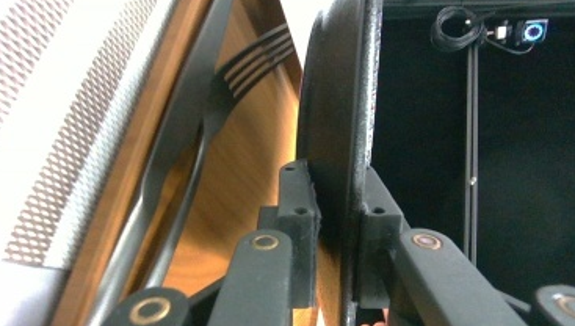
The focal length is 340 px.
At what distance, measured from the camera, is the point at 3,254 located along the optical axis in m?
0.081

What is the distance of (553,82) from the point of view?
3.998 feet

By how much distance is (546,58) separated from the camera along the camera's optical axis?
4.050ft

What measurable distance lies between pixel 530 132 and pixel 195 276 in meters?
1.401

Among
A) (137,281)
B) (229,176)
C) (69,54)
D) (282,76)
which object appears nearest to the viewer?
(69,54)

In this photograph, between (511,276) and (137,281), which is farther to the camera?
(511,276)

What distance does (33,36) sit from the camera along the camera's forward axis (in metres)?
0.085

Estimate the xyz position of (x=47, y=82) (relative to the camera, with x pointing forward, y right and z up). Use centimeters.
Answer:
(8.8, -6.1, 2.1)

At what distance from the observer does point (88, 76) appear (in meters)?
0.098

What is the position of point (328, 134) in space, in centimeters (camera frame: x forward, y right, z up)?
(9.8, 1.2, 0.8)

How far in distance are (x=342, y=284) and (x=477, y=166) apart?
1.315 m

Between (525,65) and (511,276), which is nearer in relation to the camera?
(511,276)

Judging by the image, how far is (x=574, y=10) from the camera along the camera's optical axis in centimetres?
118.3

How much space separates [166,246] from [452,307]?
0.348 feet

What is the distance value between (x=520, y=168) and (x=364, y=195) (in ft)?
4.464

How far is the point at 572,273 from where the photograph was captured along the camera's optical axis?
1.071 m

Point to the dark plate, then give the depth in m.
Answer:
(340, 118), 0.087 m

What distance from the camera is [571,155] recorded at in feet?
3.783
